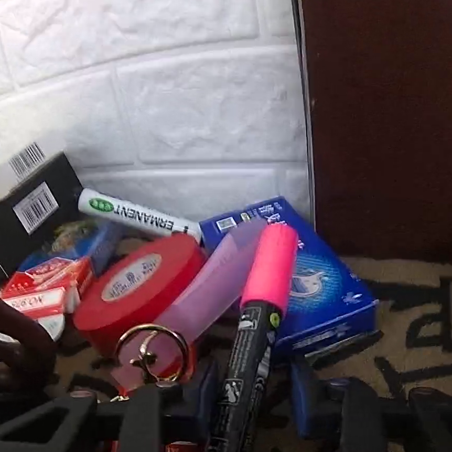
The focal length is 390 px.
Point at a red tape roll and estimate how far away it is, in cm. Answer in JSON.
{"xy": [131, 296], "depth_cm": 16.5}
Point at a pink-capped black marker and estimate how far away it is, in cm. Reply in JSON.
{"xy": [262, 303], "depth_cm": 12.5}
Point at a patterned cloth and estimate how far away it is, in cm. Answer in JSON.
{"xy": [422, 345], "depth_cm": 15.4}
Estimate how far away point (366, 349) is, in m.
0.158
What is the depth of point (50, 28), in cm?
18.9
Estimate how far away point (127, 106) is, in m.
0.219
